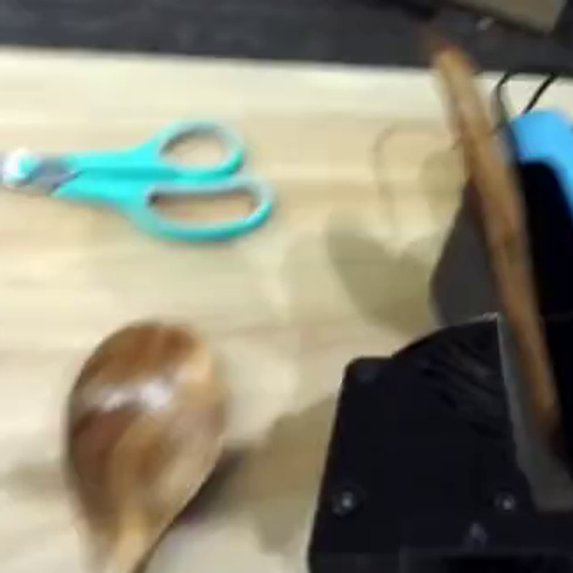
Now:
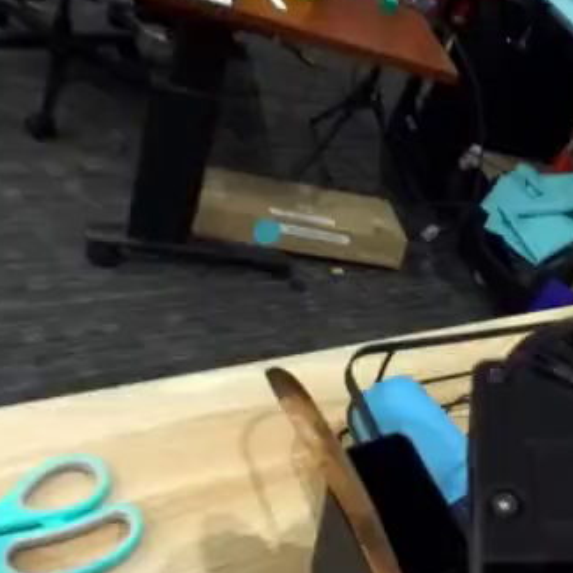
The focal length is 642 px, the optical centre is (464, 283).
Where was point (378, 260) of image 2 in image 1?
[527, 21]
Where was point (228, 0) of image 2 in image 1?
out of view
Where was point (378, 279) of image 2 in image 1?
[525, 42]
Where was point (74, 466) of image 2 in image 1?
[211, 130]
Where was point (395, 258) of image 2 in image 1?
[547, 22]
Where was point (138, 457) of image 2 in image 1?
[272, 138]
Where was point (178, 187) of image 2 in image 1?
out of view
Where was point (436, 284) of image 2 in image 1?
out of view
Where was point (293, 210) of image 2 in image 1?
out of view
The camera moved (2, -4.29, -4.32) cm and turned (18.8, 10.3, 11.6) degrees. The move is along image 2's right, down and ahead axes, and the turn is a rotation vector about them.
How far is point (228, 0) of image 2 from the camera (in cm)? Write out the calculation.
Same point in image 1: out of view, so can't triangulate
Depth by eye ≈ 128.5 cm
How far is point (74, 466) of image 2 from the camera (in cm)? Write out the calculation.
Same point in image 1: (211, 130)
Lens distortion: small
Corrected for the turn = (211, 130) rotated by (-18.8, -10.3, -11.6) degrees = (63, 409)
Parallax in y = 409 - 466 = -57 px
Pixels from centre = 409 - 283 = 126 px
Depth = (focal length * move down - pixels from centre * move ahead) / parallax = (642 * (-4.29) - 126 * (-4.32)) / (-57) = (-2754.18 - (-544.32)) / (-57) = -2209.86 / (-57) = 38.8 cm
